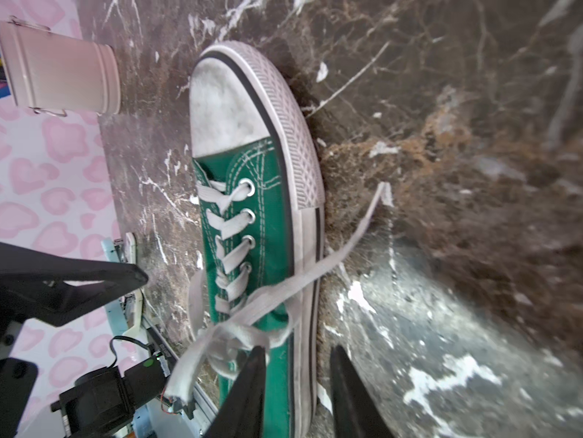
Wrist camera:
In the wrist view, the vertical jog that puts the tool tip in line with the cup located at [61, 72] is 10.5 centimetres up.
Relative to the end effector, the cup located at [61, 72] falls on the left.
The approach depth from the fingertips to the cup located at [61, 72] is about 31.0 centimetres.
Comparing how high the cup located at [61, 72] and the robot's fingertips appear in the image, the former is higher.
